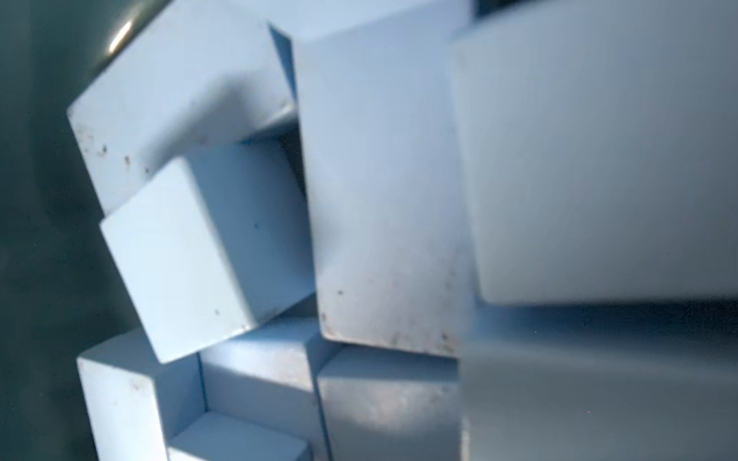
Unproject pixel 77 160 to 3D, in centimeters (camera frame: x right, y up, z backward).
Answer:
(-7.8, 1.8, -11.4)

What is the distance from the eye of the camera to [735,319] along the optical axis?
0.062 m

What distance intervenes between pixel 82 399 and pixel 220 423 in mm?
45

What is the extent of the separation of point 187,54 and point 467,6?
0.050 meters

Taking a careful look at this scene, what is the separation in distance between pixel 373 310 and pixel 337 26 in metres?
0.042

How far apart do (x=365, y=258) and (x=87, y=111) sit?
0.075 meters

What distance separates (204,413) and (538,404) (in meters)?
0.074

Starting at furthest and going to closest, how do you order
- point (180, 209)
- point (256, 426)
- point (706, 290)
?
point (256, 426)
point (180, 209)
point (706, 290)

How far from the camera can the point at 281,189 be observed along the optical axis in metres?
0.092

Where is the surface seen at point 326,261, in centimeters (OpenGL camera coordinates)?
(-0.8, -0.5, -8.6)

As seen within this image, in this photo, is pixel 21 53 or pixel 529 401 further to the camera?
pixel 21 53

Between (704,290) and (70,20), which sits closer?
(704,290)

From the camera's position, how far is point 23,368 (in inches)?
3.93

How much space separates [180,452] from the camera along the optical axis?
3.64 inches

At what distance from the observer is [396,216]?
0.261 ft

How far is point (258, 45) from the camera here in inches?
3.23

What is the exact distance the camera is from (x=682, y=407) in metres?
0.057

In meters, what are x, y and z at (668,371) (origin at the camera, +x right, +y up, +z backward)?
(0.029, -0.014, -0.057)

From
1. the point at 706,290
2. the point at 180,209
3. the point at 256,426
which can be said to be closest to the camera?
the point at 706,290

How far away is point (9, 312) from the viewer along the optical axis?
0.322 ft

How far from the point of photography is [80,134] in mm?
104

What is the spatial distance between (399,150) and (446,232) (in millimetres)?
14

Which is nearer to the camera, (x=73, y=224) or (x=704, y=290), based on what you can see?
(x=704, y=290)
